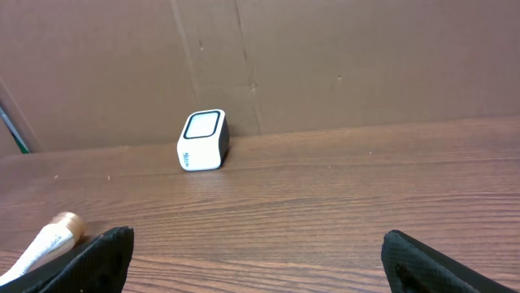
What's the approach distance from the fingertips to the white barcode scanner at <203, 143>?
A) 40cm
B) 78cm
A
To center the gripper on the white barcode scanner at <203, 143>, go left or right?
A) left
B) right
A
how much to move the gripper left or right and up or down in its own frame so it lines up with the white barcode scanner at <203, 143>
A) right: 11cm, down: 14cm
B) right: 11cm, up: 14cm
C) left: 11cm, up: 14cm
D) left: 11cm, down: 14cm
D
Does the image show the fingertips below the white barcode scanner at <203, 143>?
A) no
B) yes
B
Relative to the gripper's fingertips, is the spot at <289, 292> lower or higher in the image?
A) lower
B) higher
A
